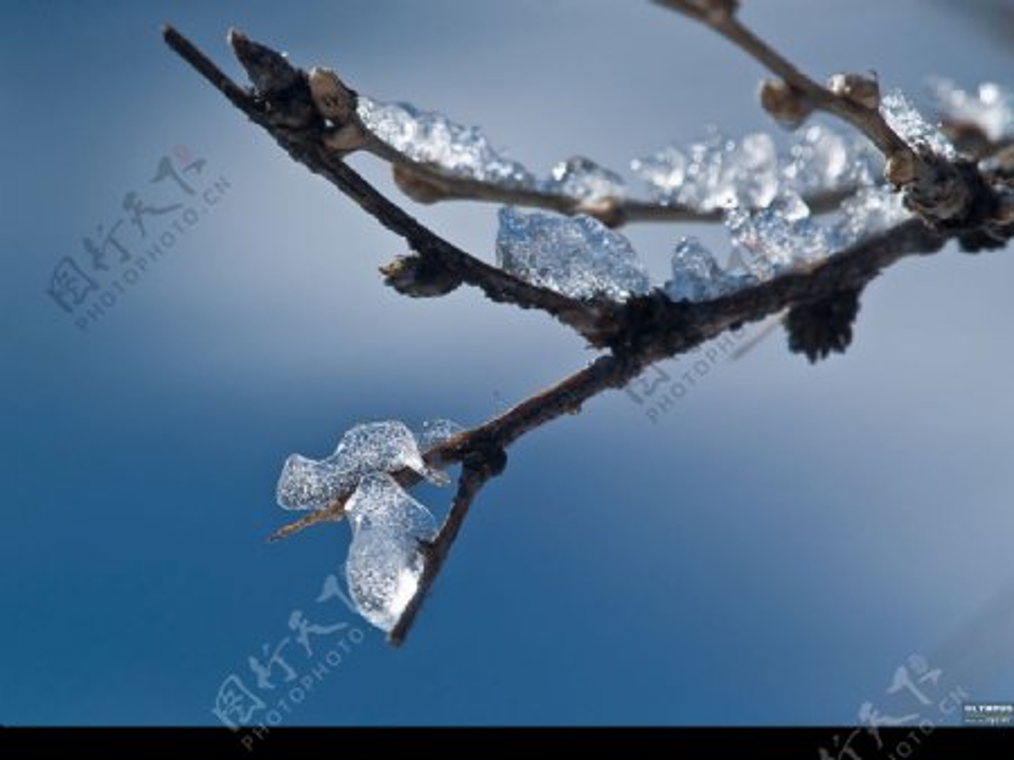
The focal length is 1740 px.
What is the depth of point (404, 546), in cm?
21.8
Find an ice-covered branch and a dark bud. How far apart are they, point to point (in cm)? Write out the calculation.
Ice-covered branch: pixel (323, 158), depth ≈ 20.6 cm
Dark bud: pixel (420, 276), depth ≈ 21.5 cm
Gap across the image ≈ 1.7 cm
Depth gap = 21.5 - 20.6 = 0.9 cm
Total distance = √(gap across the image² + depth gap²) = √(1.7² + 0.9²) = 1.9 cm
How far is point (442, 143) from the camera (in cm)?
23.2
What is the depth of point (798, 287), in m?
0.22
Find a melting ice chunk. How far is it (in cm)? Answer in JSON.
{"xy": [440, 143], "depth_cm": 23.2}
